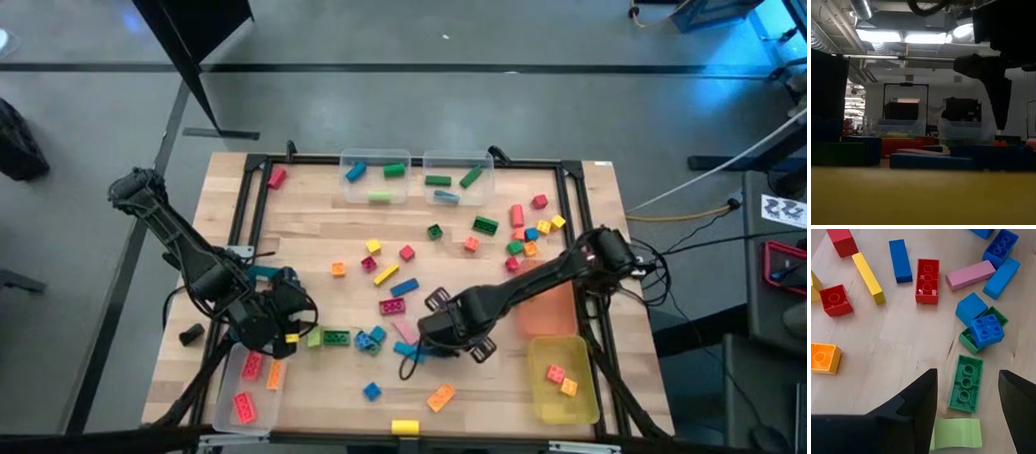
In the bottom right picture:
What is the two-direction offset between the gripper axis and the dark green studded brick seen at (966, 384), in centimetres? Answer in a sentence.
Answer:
The sideways and vertical offset from the gripper's axis to the dark green studded brick seen at (966, 384) is 1.5 centimetres right and 7.4 centimetres down.
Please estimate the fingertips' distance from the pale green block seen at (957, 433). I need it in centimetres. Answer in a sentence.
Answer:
The distance separating the pale green block seen at (957, 433) from the fingertips is 14.3 centimetres.
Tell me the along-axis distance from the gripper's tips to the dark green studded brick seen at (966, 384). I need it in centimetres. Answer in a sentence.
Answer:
The along-axis distance from the fingertips to the dark green studded brick seen at (966, 384) works out to 11.6 centimetres.
